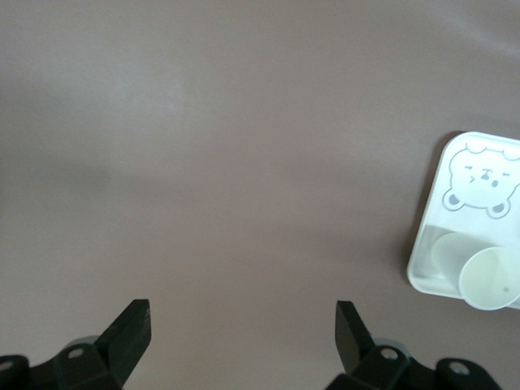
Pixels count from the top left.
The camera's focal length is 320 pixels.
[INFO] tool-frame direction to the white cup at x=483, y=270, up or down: Down
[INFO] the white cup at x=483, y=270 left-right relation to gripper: Right
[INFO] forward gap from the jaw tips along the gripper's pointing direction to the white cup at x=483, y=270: 20.1 cm
